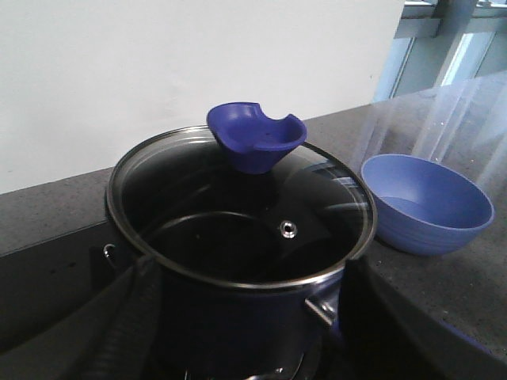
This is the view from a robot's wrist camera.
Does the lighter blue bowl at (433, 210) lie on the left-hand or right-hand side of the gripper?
right

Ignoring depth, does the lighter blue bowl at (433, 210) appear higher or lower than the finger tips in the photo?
higher

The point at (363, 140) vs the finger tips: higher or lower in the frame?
higher

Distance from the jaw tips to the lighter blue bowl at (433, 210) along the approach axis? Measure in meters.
0.351 metres

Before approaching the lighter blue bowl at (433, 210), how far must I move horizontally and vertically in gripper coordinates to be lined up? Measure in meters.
0.233 metres to the right, 0.146 metres down

